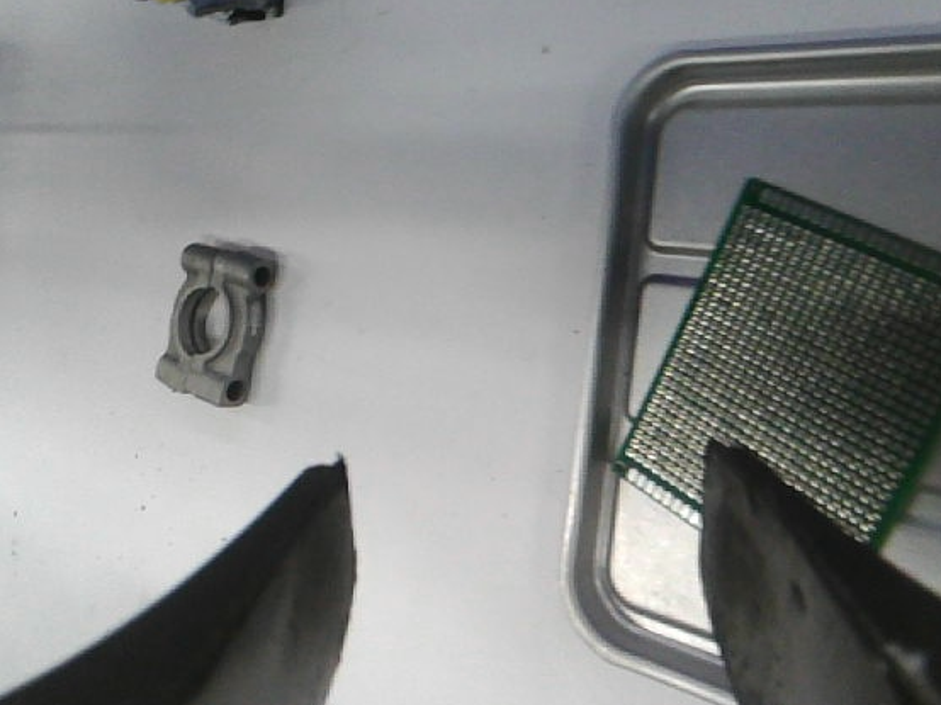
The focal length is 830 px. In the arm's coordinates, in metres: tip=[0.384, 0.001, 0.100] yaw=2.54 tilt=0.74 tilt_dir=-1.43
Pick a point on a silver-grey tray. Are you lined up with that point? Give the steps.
Silver-grey tray: at (928, 138)
Where the gripper would land if lowered straight down: (743, 477)
Error right in the picture ≈ 0.045 m
Error up in the picture ≈ 0.072 m
Picture right, in the arm's axes = (cos(yaw), sin(yaw)) = (cos(2.54), sin(2.54)) = (-0.824, 0.566)
Picture up, in the arm's axes = (-sin(yaw), cos(yaw)) = (-0.566, -0.824)
Move = error right * picture right + error up * picture up = 0.045 * (-0.824, 0.566) + 0.072 * (-0.566, -0.824) = (-0.078, -0.034) m
New position = tip + move = (0.384, 0.001) + (-0.078, -0.034) = (0.306, -0.033) m
Length of the move = sqrt((-0.078)^2 + (-0.034)^2) = 0.085 m
Lined up (within 0.02 m)? 0.085 >= 0.02, so no
